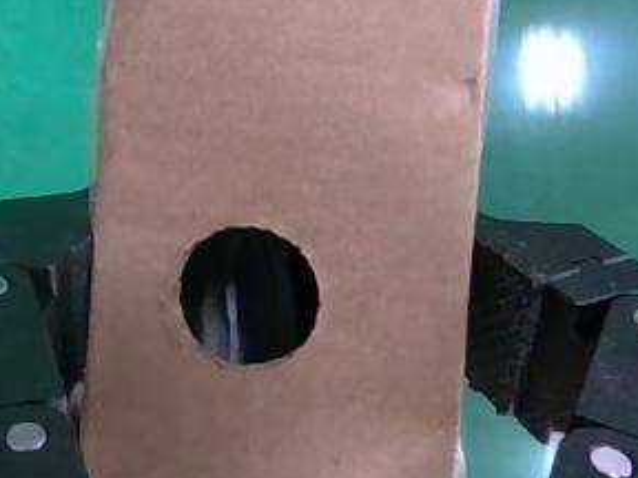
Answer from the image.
- Compute the depth of the spot at pixel (111, 204) in camera coordinates. Answer in inches. Round it. Answer in a sentence.
- The spot at pixel (111, 204) has a depth from the camera of 5 inches.
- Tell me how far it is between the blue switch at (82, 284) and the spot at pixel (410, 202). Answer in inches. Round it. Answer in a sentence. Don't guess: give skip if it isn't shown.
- skip
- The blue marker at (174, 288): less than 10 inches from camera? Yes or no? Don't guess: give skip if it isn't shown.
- skip
- At which pixel can you see the box, and how far away, in inches? Don't guess: give skip if it isn't shown.
- (295, 45), 5 inches
